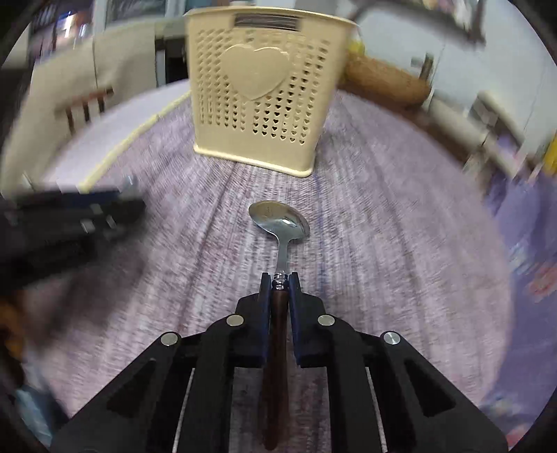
How far into the scene is the spot at (401,113), counting from the camera?
[a] 84.8 centimeters
[b] 23.3 centimeters
[c] 35.8 centimeters
[d] 55.1 centimeters
d

If I drew a straight line from the spot at (235,388) to the wooden-handled spoon located at (279,226), how long would it be?
[a] 3.5 centimeters
[b] 1.9 centimeters
[c] 6.4 centimeters
[d] 11.8 centimeters
d

quick check: the spot at (353,267) or the spot at (328,141) closer to cam?
[a] the spot at (328,141)
[b] the spot at (353,267)
b

How far back from the lens is the spot at (113,185)?
[a] 32.2 centimeters
[b] 17.5 centimeters
b

